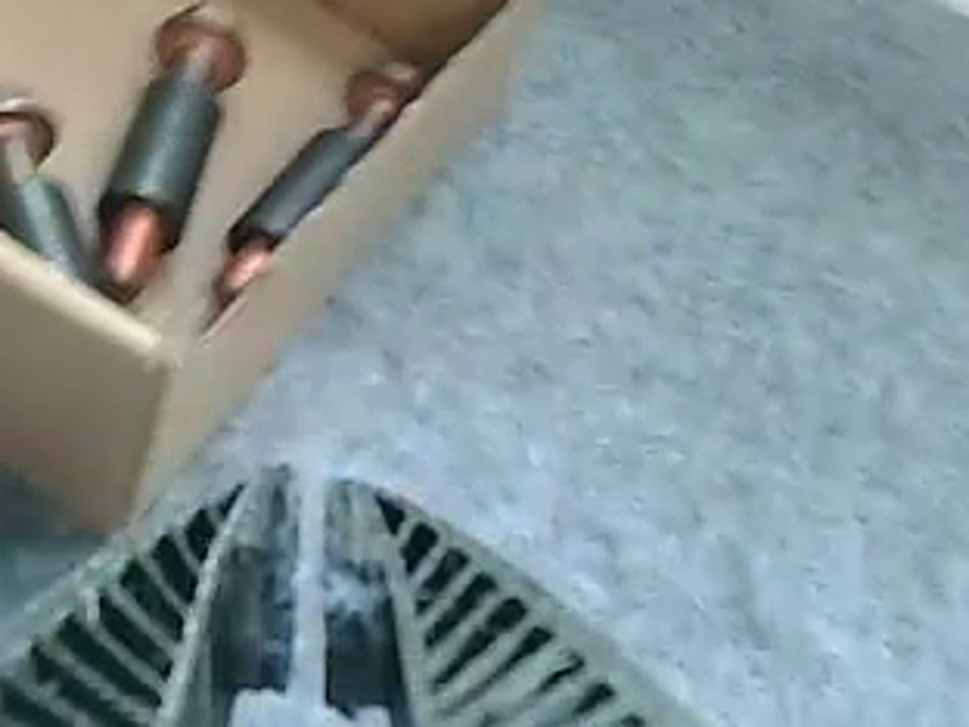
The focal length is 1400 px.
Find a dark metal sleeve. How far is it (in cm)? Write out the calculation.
Location: (175, 125)
Edge pixels: (124, 143), (200, 171)
Apparent size = sqrt((200 - 124)^2 + (171 - 143)^2) = 81 px
Actual size: about 1.6 cm
Depth = focal length * actual size / apparent size = 1400 * 1.6 / 81 = 27.7 cm
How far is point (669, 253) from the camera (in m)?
0.32
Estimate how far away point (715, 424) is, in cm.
28.9
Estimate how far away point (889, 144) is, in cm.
37.2
